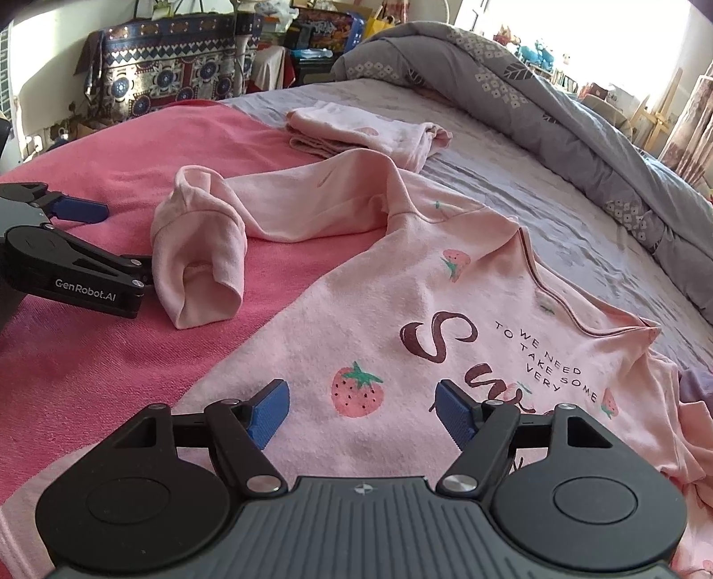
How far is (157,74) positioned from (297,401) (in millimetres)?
1365

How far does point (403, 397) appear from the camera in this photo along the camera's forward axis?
0.18m

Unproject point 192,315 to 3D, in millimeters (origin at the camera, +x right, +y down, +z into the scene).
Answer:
(-98, 5, 175)

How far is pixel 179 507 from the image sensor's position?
44mm

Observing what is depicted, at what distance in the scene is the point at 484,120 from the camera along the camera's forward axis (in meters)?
0.73

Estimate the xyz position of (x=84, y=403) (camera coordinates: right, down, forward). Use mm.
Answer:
(-142, 49, 119)

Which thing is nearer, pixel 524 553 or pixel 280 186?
pixel 524 553

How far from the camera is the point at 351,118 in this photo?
393mm

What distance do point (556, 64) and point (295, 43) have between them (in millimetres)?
2114

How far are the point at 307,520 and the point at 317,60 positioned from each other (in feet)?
6.34

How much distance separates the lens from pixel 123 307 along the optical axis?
136mm

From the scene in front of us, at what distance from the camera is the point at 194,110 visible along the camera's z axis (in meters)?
0.36

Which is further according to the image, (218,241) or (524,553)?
(218,241)

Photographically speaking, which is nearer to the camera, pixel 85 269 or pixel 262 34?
pixel 85 269

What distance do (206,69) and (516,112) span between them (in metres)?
1.20

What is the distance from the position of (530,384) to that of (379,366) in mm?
117

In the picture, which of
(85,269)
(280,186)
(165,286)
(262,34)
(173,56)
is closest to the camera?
(85,269)

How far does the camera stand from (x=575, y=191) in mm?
634

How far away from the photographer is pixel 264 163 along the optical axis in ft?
1.03

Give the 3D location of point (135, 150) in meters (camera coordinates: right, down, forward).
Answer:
(-0.250, -0.171, 0.273)

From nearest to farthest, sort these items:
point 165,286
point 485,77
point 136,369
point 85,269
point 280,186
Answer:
point 85,269
point 136,369
point 165,286
point 280,186
point 485,77

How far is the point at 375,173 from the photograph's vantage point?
26.9cm

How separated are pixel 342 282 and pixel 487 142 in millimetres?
623
